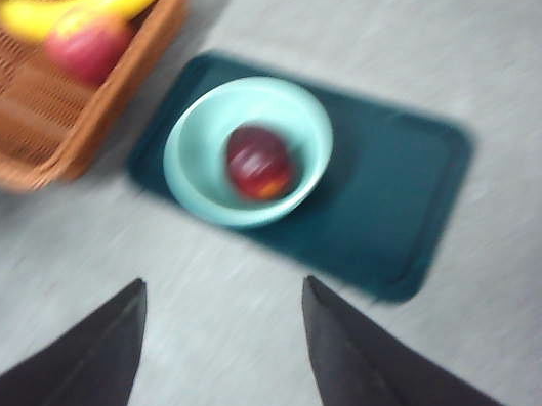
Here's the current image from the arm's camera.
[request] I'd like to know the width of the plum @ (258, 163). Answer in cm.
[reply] 4.9
